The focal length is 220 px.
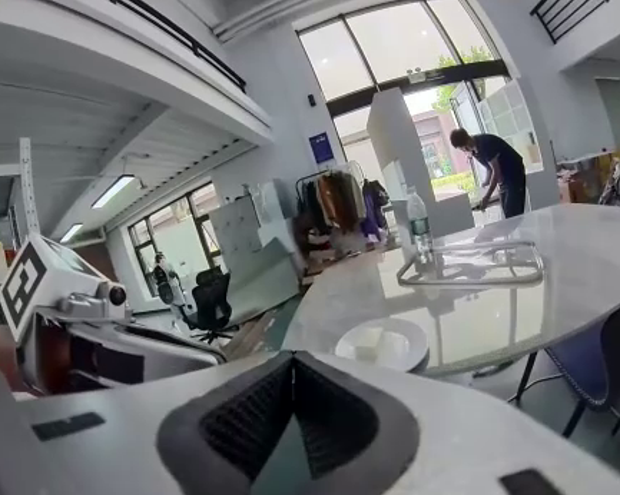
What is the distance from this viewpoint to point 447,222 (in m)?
1.906

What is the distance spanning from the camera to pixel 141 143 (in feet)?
7.485

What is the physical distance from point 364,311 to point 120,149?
3.066m

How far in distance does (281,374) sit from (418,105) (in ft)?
16.009

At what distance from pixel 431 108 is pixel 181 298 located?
5.329m

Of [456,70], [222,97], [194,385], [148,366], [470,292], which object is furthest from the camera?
[456,70]

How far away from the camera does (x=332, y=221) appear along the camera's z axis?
310.1 centimetres

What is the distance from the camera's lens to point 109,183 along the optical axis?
2768mm

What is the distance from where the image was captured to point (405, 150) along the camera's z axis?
184.7 centimetres

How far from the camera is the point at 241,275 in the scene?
134.24 inches

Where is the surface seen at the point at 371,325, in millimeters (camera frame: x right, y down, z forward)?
(122, 153, 407)

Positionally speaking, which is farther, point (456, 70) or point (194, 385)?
point (456, 70)

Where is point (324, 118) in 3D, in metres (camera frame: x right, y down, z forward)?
(0.264, -2.157, 3.274)

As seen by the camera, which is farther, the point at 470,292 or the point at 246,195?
the point at 246,195

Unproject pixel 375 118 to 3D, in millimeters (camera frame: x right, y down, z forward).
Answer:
(734, -1402, 2103)

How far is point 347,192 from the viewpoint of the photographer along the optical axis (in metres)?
3.129

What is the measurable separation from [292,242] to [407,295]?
9.139ft

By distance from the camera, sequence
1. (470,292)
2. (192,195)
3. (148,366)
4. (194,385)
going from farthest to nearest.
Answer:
(192,195), (470,292), (148,366), (194,385)

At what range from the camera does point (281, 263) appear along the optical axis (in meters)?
3.153

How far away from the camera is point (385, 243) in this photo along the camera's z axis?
3134mm

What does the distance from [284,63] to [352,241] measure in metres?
3.425

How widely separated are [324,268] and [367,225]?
3.076 feet

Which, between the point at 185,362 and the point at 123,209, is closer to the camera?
the point at 185,362
